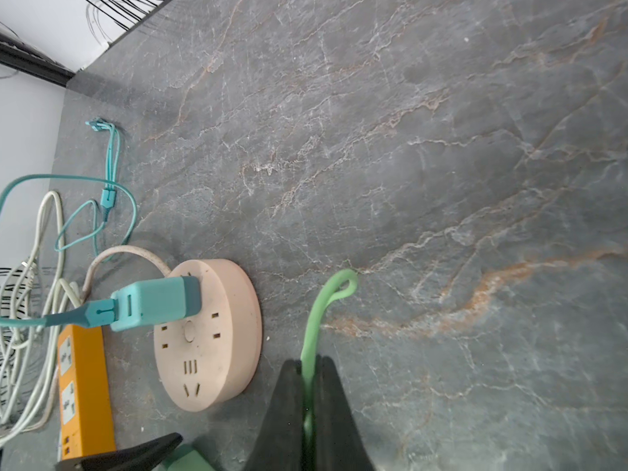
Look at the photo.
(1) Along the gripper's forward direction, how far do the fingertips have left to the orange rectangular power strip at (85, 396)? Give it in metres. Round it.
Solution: 0.14 m.
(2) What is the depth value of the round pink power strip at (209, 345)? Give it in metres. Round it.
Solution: 0.21 m.
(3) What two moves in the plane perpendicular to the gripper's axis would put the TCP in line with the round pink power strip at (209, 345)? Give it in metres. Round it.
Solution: Left: 0.07 m and down: 0.09 m.
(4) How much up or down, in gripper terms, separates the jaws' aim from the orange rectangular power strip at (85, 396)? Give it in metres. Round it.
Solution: Down: 0.24 m.
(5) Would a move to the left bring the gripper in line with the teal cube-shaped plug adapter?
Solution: Yes.
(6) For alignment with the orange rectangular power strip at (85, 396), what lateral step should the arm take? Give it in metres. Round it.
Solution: Left: 0.24 m.
